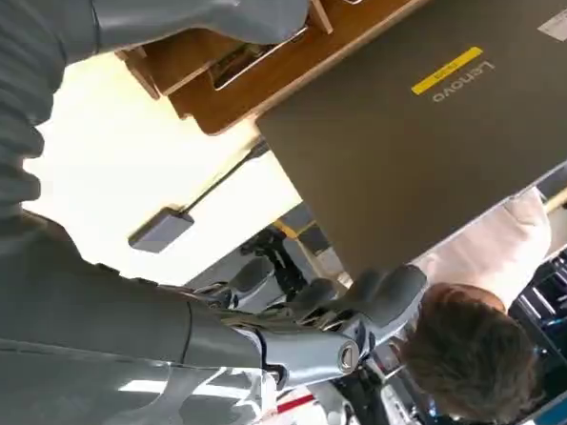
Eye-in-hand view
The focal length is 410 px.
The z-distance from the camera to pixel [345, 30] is 0.243 m.
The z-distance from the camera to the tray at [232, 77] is 0.211 m.
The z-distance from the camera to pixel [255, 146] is 0.500 m.
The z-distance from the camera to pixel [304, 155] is 0.381 m.
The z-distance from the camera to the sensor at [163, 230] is 0.528 m.
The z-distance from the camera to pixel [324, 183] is 0.353 m.
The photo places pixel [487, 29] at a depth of 0.376 m.
